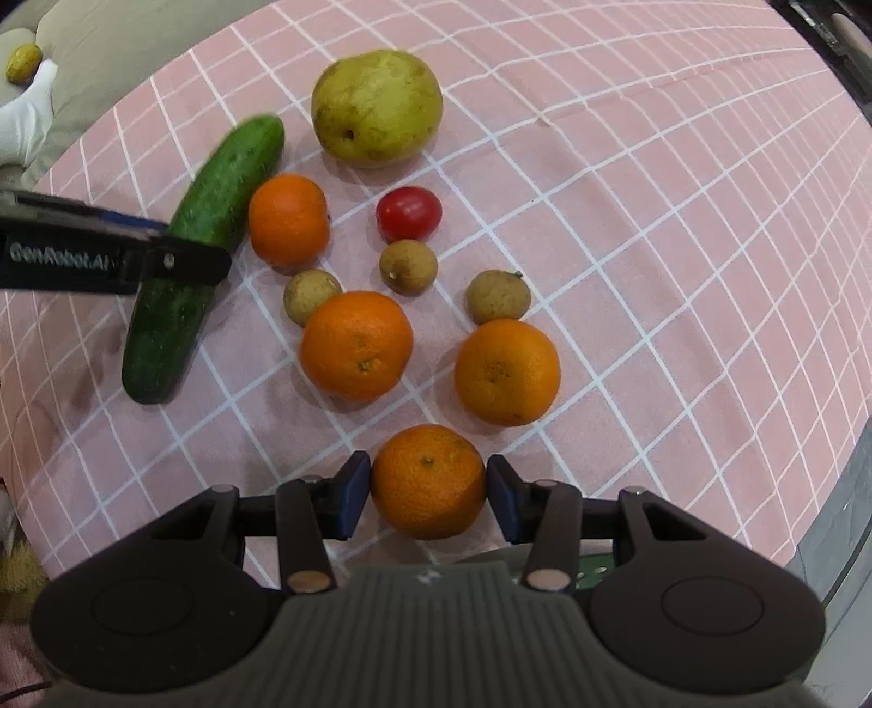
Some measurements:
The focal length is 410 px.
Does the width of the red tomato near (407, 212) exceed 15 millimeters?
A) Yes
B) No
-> A
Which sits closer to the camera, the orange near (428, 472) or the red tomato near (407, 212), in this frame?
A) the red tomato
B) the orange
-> B
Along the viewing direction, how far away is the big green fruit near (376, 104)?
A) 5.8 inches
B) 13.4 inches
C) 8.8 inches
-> A
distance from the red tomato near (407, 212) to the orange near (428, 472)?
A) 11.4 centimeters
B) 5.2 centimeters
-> A
